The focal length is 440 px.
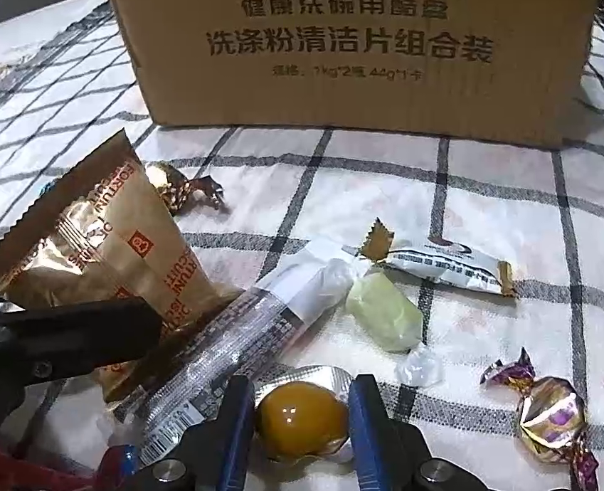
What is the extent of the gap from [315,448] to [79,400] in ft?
0.296

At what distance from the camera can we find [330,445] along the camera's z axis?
11.4cm

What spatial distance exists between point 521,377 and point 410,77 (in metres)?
0.140

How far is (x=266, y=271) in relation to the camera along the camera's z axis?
17.1cm

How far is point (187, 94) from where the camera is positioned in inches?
8.94

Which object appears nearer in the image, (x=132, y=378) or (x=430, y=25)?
(x=132, y=378)

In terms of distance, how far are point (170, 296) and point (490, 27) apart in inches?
6.57

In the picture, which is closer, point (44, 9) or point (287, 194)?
point (287, 194)

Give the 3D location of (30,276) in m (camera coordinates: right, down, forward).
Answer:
(-0.080, 0.008, 0.112)

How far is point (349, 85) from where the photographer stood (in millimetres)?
203

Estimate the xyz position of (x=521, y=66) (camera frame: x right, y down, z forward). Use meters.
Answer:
(0.099, -0.082, 0.170)

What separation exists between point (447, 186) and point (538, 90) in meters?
0.067

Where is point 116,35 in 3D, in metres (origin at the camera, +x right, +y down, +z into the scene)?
(-0.206, -0.237, 0.419)

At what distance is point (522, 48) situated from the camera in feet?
0.533

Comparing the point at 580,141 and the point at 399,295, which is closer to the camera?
the point at 399,295

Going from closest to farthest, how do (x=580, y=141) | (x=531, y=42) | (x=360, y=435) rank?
(x=360, y=435)
(x=531, y=42)
(x=580, y=141)

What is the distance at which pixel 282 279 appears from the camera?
148mm

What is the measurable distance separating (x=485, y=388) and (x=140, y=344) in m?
0.107

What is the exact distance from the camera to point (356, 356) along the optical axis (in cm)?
14.2

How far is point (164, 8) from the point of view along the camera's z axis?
7.27 inches

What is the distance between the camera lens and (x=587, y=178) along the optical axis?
0.186 meters

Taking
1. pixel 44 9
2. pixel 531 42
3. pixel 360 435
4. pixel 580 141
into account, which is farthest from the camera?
pixel 44 9
